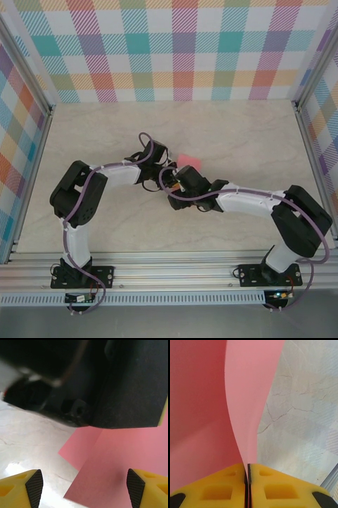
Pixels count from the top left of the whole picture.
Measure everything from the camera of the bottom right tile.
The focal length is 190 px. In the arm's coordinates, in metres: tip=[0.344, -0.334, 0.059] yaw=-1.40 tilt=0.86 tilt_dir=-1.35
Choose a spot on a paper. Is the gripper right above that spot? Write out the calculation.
Paper: pixel (183, 383)
Where the gripper would land: (202, 444)
Error right in the picture ≈ -0.007 m
Error up in the picture ≈ 0.042 m
Picture right, in the arm's axes = (cos(yaw), sin(yaw)) = (cos(-1.40), sin(-1.40)) = (0.170, -0.985)
Picture up, in the arm's axes = (-sin(yaw), cos(yaw)) = (0.985, 0.170)
Move = error right × picture right + error up × picture up = -0.007 × (0.170, -0.985) + 0.042 × (0.985, 0.170) = (0.040, 0.014) m
New position = tip + move = (0.344, -0.334) + (0.040, 0.014) = (0.384, -0.320) m
Distance to move = √(0.040² + 0.014²) = 0.042 m
Lined up (within 0.02 m)? 0.042 ≥ 0.02, so no
